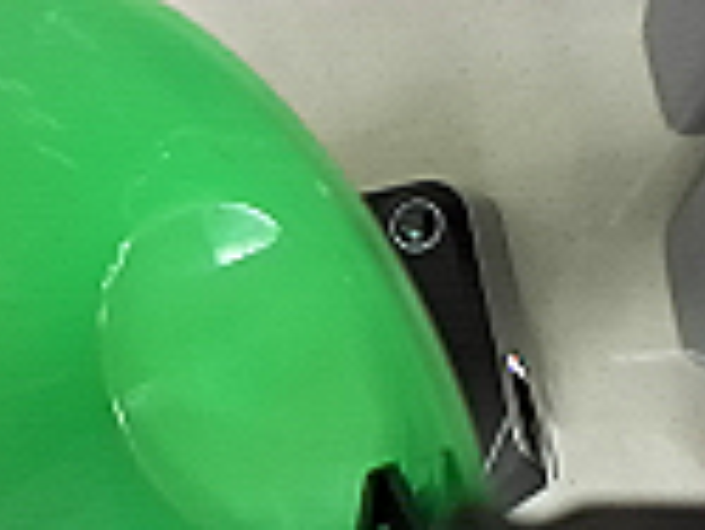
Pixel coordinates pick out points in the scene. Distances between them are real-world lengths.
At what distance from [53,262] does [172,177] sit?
0.053 m

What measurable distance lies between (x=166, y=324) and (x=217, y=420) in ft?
0.127

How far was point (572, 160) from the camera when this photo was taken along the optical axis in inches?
31.66

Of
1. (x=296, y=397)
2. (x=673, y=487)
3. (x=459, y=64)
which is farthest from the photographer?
(x=459, y=64)

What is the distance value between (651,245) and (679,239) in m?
0.045

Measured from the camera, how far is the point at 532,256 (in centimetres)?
79.8

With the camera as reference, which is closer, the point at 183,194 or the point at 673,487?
the point at 183,194

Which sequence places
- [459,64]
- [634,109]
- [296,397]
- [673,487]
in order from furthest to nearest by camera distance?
[459,64] → [634,109] → [673,487] → [296,397]

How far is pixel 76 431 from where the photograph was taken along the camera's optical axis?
17.9 centimetres

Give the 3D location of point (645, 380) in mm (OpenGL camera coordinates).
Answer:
(402, -159, -722)

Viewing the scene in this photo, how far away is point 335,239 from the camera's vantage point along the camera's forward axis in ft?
0.540

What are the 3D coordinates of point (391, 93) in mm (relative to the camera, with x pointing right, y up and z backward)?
(71, 315, -937)

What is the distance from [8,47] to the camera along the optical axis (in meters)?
0.153

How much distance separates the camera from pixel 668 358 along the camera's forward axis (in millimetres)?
718

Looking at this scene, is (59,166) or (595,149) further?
(595,149)

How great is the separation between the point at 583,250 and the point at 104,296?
73.5 centimetres

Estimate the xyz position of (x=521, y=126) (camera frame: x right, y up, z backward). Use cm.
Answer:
(27.3, 22.5, -84.1)

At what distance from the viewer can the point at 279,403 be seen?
0.575 feet

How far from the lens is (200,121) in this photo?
6.50 inches

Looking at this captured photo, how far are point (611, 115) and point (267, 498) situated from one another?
2.673 feet

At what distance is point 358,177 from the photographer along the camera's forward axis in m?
0.931

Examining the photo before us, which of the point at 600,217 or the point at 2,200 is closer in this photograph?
the point at 2,200

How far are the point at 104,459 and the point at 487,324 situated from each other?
17.25 inches
